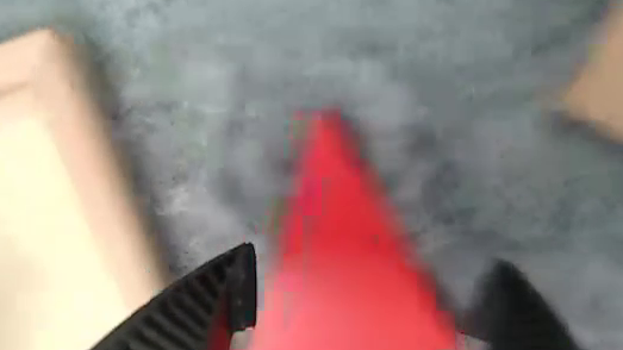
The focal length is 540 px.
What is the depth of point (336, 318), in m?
0.129
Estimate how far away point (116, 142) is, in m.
0.136
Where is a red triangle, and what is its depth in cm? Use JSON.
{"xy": [350, 331], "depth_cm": 12.9}
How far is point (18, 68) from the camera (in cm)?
12.2
